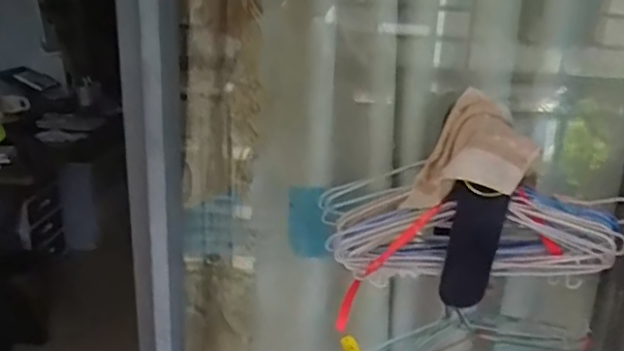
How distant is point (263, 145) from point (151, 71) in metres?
0.275

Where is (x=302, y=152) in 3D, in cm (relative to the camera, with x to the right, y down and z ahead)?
(-1.9, -4.5, 114.0)

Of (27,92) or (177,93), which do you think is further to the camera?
(27,92)

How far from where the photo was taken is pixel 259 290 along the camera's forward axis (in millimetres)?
1127

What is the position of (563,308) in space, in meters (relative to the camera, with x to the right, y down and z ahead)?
(0.431, 0.227, 1.014)

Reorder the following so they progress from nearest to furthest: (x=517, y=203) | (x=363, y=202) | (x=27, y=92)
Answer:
1. (x=517, y=203)
2. (x=363, y=202)
3. (x=27, y=92)

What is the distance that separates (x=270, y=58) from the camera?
102.0 cm

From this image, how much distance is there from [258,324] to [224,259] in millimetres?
166

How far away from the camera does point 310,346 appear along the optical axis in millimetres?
1164

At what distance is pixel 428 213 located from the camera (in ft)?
2.640

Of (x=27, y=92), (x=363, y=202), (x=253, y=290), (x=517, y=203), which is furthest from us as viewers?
(x=27, y=92)

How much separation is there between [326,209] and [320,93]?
0.268m

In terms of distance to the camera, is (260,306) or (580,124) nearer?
(260,306)

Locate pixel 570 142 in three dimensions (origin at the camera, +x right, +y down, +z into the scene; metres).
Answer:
(0.854, -0.107, 1.953)

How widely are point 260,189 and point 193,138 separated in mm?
185

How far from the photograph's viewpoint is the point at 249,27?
1.133 m

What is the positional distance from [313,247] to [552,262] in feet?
1.291

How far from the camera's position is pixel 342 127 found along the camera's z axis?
1.402 metres

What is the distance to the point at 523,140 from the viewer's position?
732 millimetres

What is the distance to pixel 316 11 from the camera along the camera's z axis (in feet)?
3.256

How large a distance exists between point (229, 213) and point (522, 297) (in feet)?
1.725

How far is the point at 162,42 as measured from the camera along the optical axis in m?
0.940

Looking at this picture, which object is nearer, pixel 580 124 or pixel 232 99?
pixel 232 99
